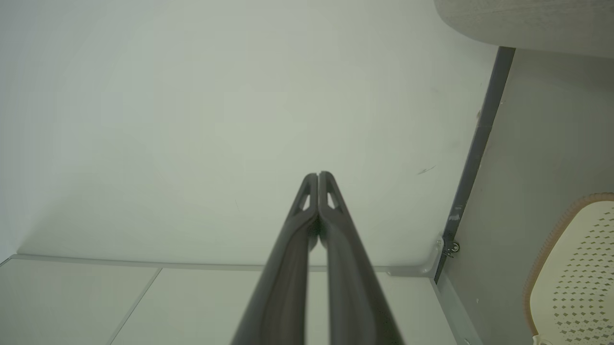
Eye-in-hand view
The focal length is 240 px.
Relative to pixel (529, 313), pixel (468, 145) is further back by 13.7 inches.
Relative to pixel (563, 297), pixel (240, 191) is further back by 16.6 inches.
Pixel (183, 131) appears at a camera distance of 28.8 inches.
The distance separating pixel (468, 145) and pixel (188, 86) is roughly 34.8 inches.
The estimated depth of pixel (188, 86) from the camera is 26.3 inches.
The depth of pixel (477, 110) is 28.4 inches.
The distance separating pixel (240, 191) and pixel (477, 110) is roughly 31.8 inches.
